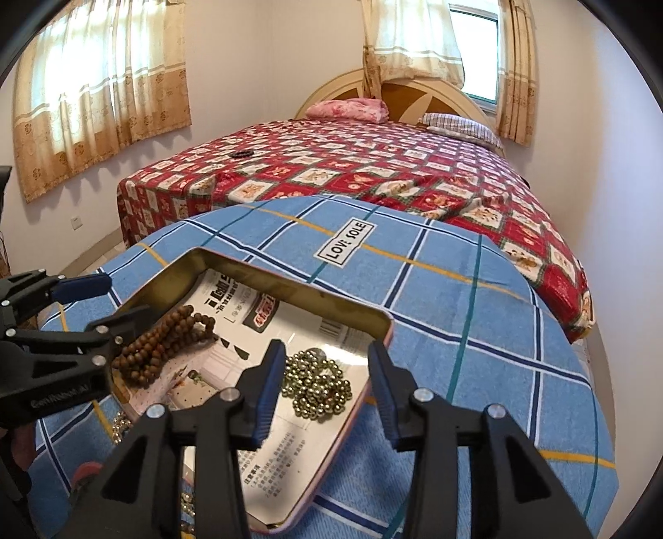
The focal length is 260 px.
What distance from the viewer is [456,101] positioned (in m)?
1.440

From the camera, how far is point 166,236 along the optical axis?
0.311 m

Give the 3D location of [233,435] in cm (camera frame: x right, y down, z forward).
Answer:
(-2.7, 4.5, 6.2)

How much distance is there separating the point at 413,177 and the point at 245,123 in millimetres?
2446

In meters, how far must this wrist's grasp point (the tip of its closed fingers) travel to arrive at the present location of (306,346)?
0.068

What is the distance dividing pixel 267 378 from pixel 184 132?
237.3 centimetres

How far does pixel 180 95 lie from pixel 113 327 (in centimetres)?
222.3

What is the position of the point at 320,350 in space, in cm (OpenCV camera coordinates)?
(-0.2, 5.2, 19.1)

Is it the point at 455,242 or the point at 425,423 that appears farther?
the point at 455,242

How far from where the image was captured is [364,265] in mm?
266

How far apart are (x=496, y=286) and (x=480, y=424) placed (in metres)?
0.215

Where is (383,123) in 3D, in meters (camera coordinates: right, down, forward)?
(0.467, -1.244, 1.669)

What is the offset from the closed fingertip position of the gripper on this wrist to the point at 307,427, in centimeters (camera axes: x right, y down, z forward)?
(-1.1, 5.7, 1.6)

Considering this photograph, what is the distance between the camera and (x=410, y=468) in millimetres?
117

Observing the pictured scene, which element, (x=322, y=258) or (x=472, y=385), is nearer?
(x=472, y=385)

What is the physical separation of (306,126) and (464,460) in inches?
67.97

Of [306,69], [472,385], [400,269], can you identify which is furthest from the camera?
[306,69]

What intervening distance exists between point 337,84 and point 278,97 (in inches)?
27.05

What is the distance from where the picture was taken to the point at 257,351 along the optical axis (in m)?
0.191

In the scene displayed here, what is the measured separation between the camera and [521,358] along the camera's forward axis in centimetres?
16.0

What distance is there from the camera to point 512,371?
0.155 meters

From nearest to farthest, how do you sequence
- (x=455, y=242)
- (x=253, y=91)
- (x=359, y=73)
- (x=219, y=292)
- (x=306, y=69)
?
(x=219, y=292)
(x=455, y=242)
(x=359, y=73)
(x=306, y=69)
(x=253, y=91)

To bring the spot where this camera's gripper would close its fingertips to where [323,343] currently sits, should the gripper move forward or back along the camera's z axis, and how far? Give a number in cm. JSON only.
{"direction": "forward", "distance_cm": 6.6}

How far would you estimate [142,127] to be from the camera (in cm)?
123.1

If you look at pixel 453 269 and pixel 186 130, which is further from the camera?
pixel 186 130

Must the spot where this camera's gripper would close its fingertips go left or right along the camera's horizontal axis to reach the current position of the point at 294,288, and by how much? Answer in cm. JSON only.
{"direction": "left", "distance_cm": 2.3}

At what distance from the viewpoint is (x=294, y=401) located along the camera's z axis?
0.157m
